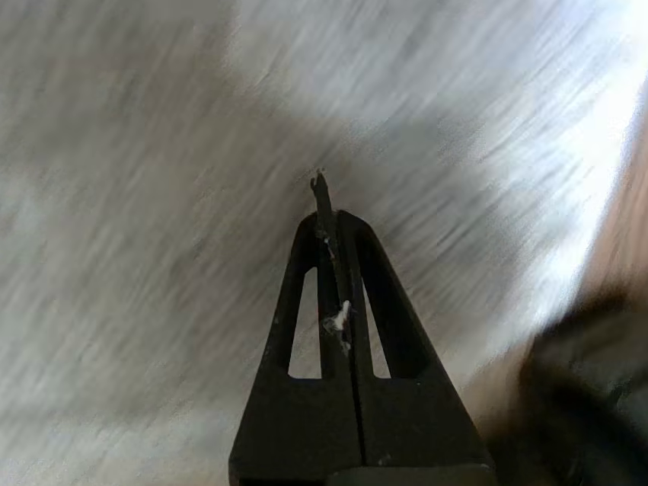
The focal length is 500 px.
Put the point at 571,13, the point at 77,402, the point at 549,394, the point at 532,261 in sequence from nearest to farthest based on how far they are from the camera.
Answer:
1. the point at 571,13
2. the point at 77,402
3. the point at 532,261
4. the point at 549,394

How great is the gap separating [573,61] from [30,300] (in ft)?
0.49

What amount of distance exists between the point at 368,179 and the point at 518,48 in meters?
0.05

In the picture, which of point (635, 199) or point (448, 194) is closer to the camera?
point (448, 194)

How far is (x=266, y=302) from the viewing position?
0.466ft

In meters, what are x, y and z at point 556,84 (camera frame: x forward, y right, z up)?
(0.133, 0.060, 0.041)

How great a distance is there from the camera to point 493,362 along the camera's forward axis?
7.93 inches

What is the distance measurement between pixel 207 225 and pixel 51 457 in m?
0.10

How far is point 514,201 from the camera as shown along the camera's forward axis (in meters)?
0.15

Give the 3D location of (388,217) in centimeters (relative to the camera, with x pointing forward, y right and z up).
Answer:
(13.7, 1.8, 0.7)

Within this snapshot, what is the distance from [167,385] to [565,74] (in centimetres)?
14.3

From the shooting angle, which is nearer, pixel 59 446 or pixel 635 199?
pixel 59 446

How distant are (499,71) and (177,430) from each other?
14.8 cm

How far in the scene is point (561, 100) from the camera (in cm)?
13.7

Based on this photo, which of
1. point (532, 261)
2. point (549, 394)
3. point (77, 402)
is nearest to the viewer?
point (77, 402)

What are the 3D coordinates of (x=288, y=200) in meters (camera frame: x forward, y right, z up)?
(0.124, -0.009, 0.010)

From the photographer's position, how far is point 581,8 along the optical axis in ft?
0.40

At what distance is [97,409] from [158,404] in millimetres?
18

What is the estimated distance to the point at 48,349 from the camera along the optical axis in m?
0.13

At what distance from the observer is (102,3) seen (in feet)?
0.29

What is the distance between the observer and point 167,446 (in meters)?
0.17

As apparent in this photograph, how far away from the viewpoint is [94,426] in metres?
0.15

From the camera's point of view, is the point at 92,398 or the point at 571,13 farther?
the point at 92,398
